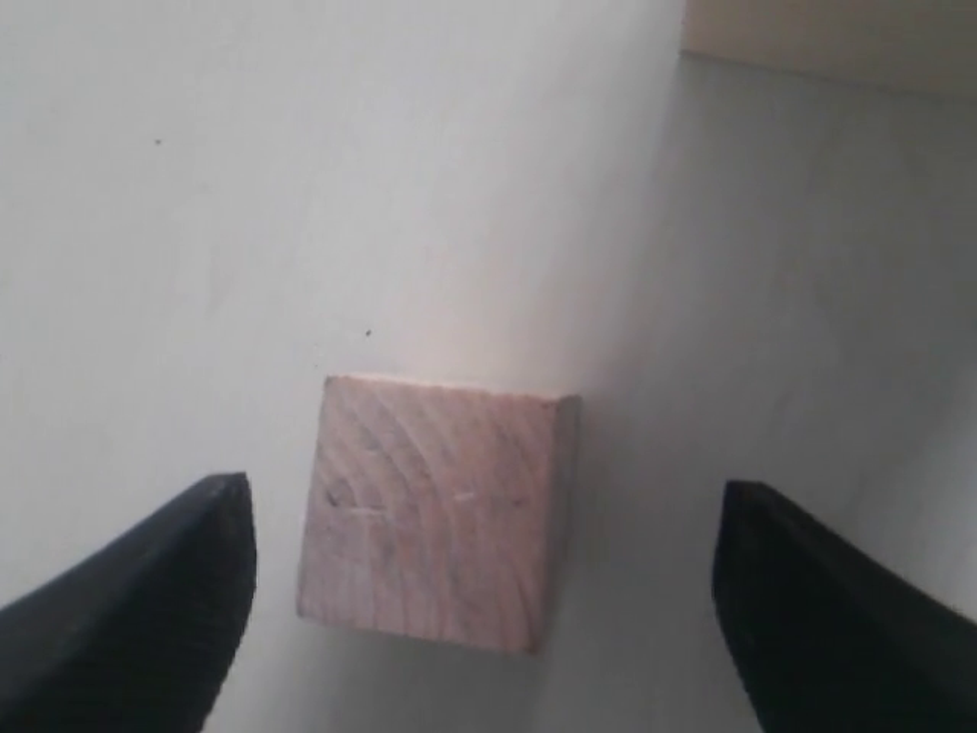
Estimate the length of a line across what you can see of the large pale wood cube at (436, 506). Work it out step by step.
Actual size ≈ 3.7 cm
Edge pixels: (420, 637), (452, 389)
Size in the image = sqrt((452 - 420)^2 + (637 - 389)^2) = 250 px
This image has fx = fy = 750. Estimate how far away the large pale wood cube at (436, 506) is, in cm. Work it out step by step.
Depth = focal length * actual size / size in the image = 750 * 3.7 / 250 = 11.1 cm
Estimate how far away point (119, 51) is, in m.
0.179
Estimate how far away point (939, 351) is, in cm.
13.8
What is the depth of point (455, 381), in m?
0.156
